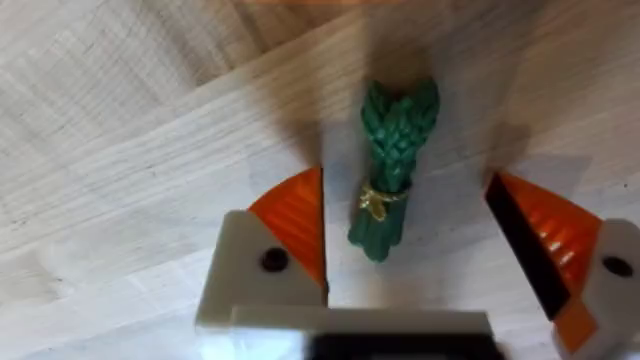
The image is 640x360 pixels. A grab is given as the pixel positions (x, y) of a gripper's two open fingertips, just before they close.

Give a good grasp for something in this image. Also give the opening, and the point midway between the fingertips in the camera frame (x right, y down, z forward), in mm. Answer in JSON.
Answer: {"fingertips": [[343, 164], [428, 174]], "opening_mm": 45, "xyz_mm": [36, -7, 189]}

